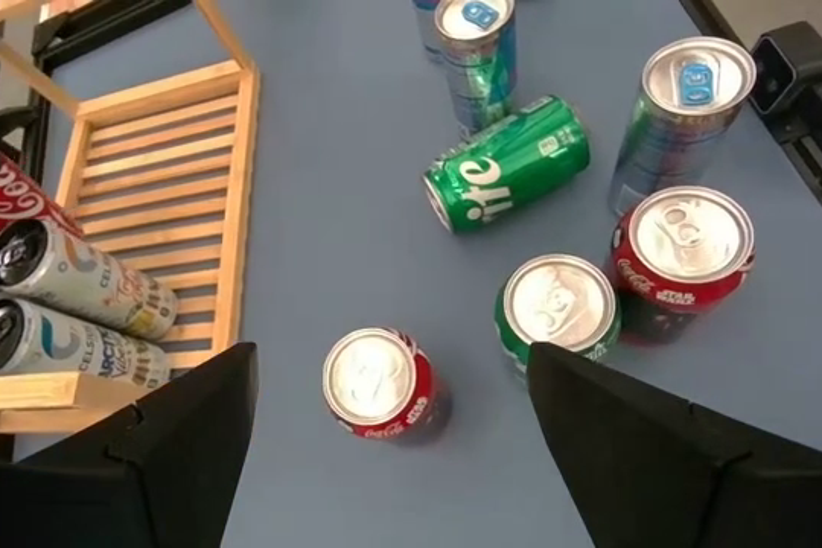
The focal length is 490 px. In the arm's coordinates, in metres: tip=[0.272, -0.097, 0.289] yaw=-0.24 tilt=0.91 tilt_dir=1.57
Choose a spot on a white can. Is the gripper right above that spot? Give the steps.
White can: at (49, 268)
Where the gripper would land: (482, 499)
Error right in the image ≈ -0.269 m
Error up in the image ≈ 0.141 m
Image right, in the arm's axes = (cos(yaw), sin(yaw)) = (cos(-0.24), sin(-0.24)) = (0.971, -0.238)
Image up, in the arm's axes = (-sin(yaw), cos(yaw)) = (0.238, 0.971)
Move = error right * image right + error up * image up = -0.269 * (0.971, -0.238) + 0.141 * (0.238, 0.971) = (-0.228, 0.201) m
Goal = tip + move = (0.272, -0.097) + (-0.228, 0.201) = (0.044, 0.104) m
Distance to move = sqrt((-0.228)^2 + 0.201^2) = 0.304 m
Lined up (within 0.02 m)? 0.304 >= 0.02, so no
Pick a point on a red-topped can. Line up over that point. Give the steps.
Red-topped can: at (682, 253)
Where the gripper would land: (482, 499)
Error right in the image ≈ 0.124 m
Error up in the image ≈ 0.099 m
Image right, in the arm's axes = (cos(yaw), sin(yaw)) = (cos(-0.24), sin(-0.24)) = (0.971, -0.238)
Image up, in the arm's axes = (-sin(yaw), cos(yaw)) = (0.238, 0.971)
Move = error right * image right + error up * image up = 0.124 * (0.971, -0.238) + 0.099 * (0.238, 0.971) = (0.144, 0.067) m
Goal = tip + move = (0.272, -0.097) + (0.144, 0.067) = (0.416, -0.030) m
Distance to move = sqrt(0.144^2 + 0.067^2) = 0.159 m
Lined up already (within 0.02 m)? 0.159 >= 0.02, so no
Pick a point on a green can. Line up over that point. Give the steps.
Green can: at (522, 157)
Where the gripper would land: (482, 499)
Error right in the image ≈ 0.064 m
Error up in the image ≈ 0.221 m
Image right, in the arm's axes = (cos(yaw), sin(yaw)) = (cos(-0.24), sin(-0.24)) = (0.971, -0.238)
Image up, in the arm's axes = (-sin(yaw), cos(yaw)) = (0.238, 0.971)
Move = error right * image right + error up * image up = 0.064 * (0.971, -0.238) + 0.221 * (0.238, 0.971) = (0.115, 0.199) m
Goal = tip + move = (0.272, -0.097) + (0.115, 0.199) = (0.387, 0.102) m
Distance to move = sqrt(0.115^2 + 0.199^2) = 0.230 m
Lined up already (within 0.02 m)? 0.230 >= 0.02, so no
